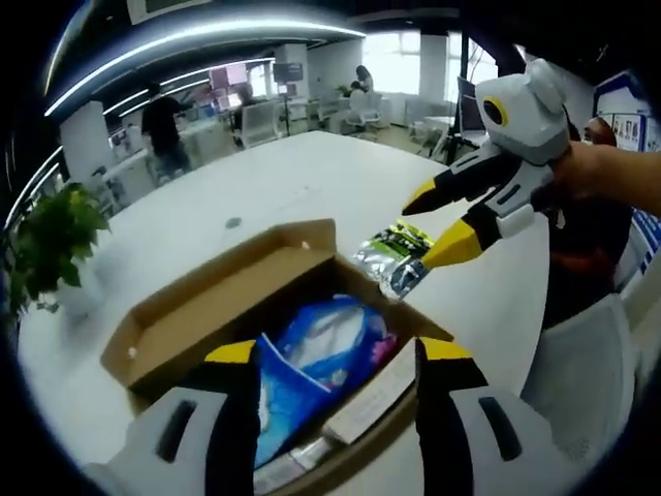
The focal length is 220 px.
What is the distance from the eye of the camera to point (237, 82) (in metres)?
2.251

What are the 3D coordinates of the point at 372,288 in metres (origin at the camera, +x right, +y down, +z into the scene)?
(0.034, 0.043, 0.217)

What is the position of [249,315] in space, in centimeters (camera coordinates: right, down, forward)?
(-8.6, 6.7, 19.0)

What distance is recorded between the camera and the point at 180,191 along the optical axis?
0.612m

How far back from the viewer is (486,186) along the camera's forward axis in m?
0.174

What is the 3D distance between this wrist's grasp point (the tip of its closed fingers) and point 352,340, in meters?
0.090

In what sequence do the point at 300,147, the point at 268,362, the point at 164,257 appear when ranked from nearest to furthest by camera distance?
the point at 268,362
the point at 164,257
the point at 300,147

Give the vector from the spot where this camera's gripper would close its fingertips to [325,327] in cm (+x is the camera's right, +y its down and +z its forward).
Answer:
(-1.1, 3.4, 9.2)

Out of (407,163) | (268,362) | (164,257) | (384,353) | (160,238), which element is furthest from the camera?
(407,163)

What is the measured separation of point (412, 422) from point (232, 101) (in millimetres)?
3652

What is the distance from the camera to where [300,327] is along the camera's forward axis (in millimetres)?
210

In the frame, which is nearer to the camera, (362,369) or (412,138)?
(362,369)

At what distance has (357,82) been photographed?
2.960m

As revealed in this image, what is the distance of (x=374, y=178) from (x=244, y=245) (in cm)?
41.5

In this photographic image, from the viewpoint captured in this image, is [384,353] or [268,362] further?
[384,353]

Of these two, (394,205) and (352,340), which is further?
(394,205)

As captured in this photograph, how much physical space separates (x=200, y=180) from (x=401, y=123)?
4.821 metres

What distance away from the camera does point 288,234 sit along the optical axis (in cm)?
33.7

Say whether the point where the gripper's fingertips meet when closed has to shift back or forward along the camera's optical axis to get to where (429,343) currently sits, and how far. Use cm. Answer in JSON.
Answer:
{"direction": "back", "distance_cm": 2.3}

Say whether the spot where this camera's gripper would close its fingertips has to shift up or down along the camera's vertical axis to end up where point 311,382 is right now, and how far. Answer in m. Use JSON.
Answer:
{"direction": "down", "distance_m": 0.076}

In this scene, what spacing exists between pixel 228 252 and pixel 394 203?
1.196 ft

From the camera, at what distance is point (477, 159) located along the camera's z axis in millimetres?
169

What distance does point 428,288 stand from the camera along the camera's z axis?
307mm

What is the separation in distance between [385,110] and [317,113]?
5.524 ft

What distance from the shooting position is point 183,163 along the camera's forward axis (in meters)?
2.015

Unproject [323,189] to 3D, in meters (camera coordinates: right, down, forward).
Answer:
(-0.038, -0.144, 0.544)

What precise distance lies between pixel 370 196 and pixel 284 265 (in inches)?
12.01
